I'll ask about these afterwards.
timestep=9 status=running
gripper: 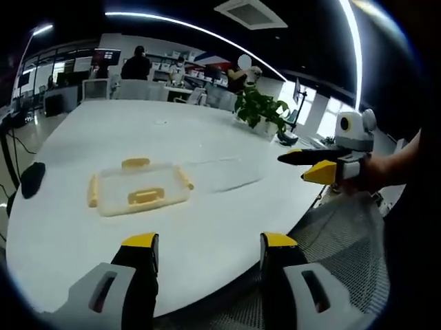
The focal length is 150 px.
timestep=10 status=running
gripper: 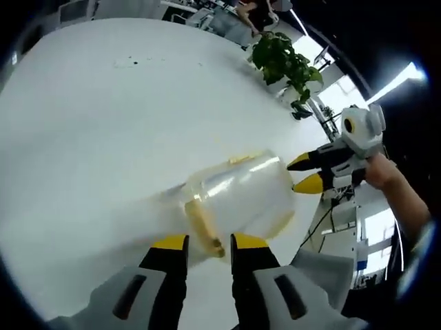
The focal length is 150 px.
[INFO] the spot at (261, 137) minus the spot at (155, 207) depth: 20 centimetres
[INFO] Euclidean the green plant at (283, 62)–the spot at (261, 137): 38 centimetres
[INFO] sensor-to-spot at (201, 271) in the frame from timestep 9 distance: 15 centimetres
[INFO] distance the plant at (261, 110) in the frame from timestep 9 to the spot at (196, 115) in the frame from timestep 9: 40 centimetres
